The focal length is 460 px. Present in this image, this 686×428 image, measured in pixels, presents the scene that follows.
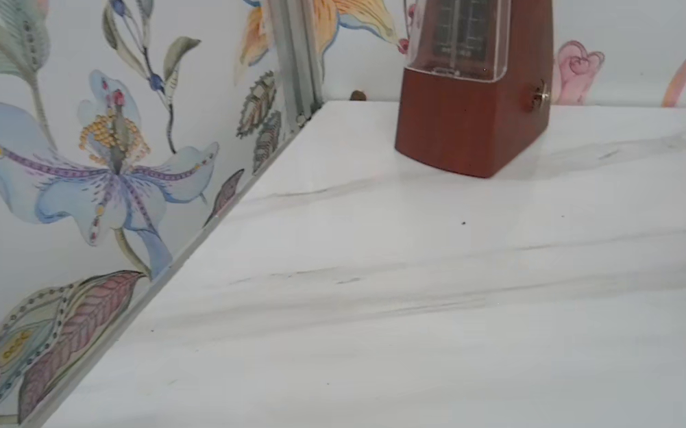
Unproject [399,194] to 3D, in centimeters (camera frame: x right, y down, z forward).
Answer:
(4.1, -1.2, 36.6)

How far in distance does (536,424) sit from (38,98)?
1.094ft

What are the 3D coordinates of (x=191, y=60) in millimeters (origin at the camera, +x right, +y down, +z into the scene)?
(-136, -125, 419)

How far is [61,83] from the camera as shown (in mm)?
304

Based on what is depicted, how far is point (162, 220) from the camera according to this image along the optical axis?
0.40 m

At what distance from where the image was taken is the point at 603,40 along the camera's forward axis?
0.46 meters

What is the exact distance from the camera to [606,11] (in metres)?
0.45

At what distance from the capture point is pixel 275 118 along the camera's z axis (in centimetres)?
55.7

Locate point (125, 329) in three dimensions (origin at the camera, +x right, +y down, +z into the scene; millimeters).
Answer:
(-138, 69, 275)

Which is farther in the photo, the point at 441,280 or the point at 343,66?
the point at 343,66

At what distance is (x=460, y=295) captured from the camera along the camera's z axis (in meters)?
0.27

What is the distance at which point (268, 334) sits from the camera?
26.1 centimetres

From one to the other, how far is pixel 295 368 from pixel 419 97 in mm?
231

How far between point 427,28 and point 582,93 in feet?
0.68

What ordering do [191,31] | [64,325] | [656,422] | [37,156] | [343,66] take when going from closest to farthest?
[656,422]
[37,156]
[64,325]
[191,31]
[343,66]

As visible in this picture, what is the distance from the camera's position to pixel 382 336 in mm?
252

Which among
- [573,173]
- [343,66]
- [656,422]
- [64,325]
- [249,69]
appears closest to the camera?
[656,422]

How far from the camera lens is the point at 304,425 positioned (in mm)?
212

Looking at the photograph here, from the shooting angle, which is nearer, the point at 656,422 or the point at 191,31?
the point at 656,422

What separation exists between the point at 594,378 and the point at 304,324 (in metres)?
0.15

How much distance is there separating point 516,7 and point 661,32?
19.3 centimetres

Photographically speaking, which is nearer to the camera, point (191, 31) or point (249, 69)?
point (191, 31)

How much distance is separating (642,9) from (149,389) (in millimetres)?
483
